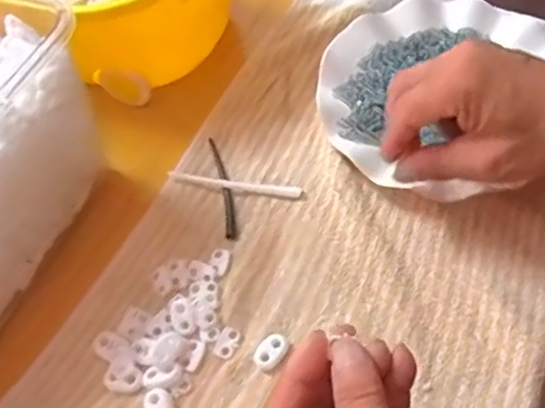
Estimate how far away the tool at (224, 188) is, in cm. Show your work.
Edge pixels: (212, 138), (231, 241)
Actual size parallel to the image plane: about 7.4 cm
Size in pixels = sqrt((231 - 212)^2 + (241 - 138)^2) = 105 px
Focal length: about 630 px
Distance from the camera = focal length * actual size / size in pixels = 630 * 7.4 / 105 = 44.4 cm
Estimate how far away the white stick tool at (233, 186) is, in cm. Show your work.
Edge pixels: (169, 177), (303, 195)
Actual size parallel to the image plane: about 9.5 cm
Size in pixels = sqrt((303 - 169)^2 + (195 - 177)^2) = 135 px
Distance from the camera = focal length * actual size / size in pixels = 630 * 9.5 / 135 = 44.3 cm
